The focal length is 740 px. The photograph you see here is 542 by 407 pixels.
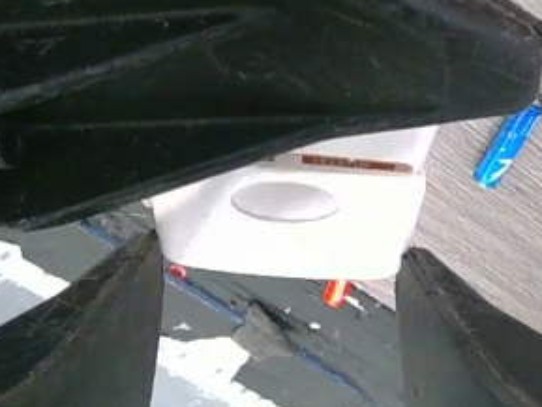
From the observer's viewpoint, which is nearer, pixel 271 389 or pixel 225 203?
pixel 225 203

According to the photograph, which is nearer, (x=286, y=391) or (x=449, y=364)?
(x=449, y=364)

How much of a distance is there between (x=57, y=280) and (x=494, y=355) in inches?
13.29

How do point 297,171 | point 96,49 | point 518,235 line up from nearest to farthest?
point 96,49, point 297,171, point 518,235

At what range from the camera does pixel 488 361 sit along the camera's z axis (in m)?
0.083

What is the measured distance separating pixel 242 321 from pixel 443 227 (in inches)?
4.77

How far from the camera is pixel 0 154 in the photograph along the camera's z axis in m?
0.099

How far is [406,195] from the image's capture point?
12.6 centimetres

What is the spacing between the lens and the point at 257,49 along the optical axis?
85 mm

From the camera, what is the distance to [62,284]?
1.290 ft

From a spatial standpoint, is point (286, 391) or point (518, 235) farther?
point (286, 391)

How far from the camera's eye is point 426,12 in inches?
3.05

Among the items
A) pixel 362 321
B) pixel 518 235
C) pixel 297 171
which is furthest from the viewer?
pixel 362 321

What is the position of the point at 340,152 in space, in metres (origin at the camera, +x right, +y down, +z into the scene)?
(0.012, -0.008, 0.122)

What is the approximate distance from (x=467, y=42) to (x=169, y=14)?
3.3 cm

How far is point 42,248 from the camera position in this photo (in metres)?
0.377

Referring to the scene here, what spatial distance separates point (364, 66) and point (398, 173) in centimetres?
4.0

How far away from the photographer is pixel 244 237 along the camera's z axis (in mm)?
140

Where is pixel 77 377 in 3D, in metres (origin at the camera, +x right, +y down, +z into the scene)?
(-0.022, 0.019, 0.084)

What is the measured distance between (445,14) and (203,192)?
0.066 meters

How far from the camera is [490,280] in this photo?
1.122ft

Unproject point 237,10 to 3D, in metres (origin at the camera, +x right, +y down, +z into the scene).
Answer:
(-0.004, -0.021, 0.079)
